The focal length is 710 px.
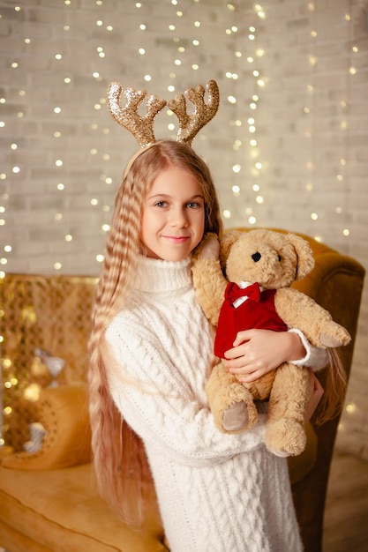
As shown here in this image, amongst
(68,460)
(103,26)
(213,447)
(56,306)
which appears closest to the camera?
(213,447)

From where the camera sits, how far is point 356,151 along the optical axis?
3.46 m

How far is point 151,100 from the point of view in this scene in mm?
1643

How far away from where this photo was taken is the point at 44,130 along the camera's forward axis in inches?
131

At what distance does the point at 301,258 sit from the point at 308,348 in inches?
8.0

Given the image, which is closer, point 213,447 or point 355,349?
point 213,447

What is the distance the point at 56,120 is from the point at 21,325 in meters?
1.03

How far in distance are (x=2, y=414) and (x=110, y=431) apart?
170 cm

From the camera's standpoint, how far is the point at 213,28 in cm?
394

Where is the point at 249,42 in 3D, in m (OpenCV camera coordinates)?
(0.36, -1.30, 3.98)

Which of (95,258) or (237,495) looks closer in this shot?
(237,495)

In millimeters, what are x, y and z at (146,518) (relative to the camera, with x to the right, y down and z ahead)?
(-99, 650, 1911)

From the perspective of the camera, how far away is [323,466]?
2389 millimetres

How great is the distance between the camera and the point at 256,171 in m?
4.03

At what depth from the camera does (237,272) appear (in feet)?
5.07

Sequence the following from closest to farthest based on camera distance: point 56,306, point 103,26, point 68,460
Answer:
point 68,460 → point 56,306 → point 103,26

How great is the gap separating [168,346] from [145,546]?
569 mm

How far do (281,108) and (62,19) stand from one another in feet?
4.05

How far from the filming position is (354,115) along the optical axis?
3.46 m

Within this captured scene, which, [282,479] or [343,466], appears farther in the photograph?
[343,466]

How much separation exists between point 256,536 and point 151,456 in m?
0.29

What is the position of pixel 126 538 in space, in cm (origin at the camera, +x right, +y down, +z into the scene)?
(-15, 67, 182)

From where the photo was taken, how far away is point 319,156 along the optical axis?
3643mm
